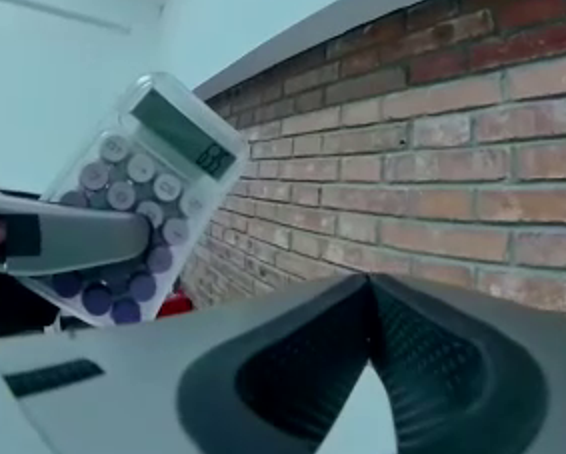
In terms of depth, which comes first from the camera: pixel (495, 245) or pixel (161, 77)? Pixel (161, 77).
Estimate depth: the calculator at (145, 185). Somewhere near 17.9 centimetres.
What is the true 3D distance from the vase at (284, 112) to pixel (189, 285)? I don't see a vase.
